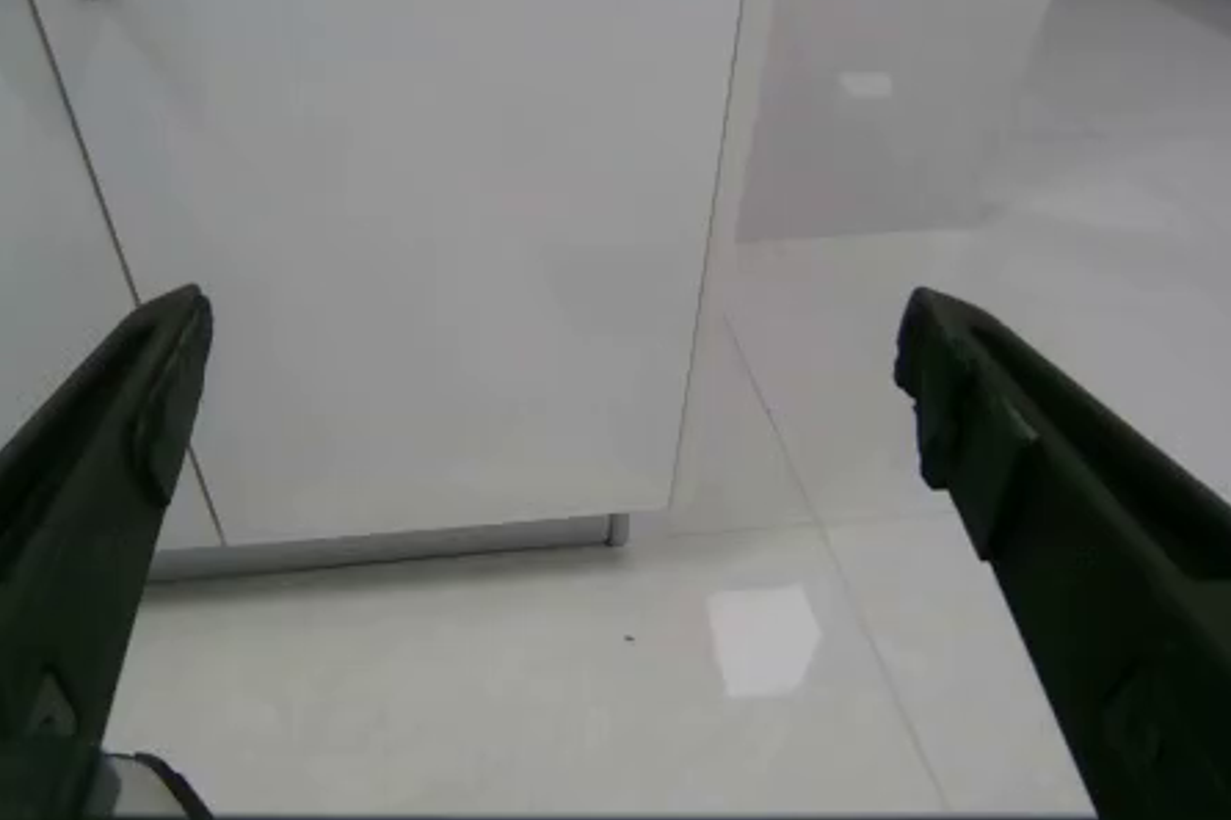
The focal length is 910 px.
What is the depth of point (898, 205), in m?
1.269
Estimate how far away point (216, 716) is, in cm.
75.8
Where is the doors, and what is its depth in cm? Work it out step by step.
Position in the image: (393, 144)
Edges: (106, 191), (713, 191)
Apparent size = 713 − 106 = 607 px
True size ≈ 37.5 cm
Distance = focal length × true size / apparent size = 910 × 37.5 / 607 = 56.2 cm
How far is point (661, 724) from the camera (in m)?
0.713
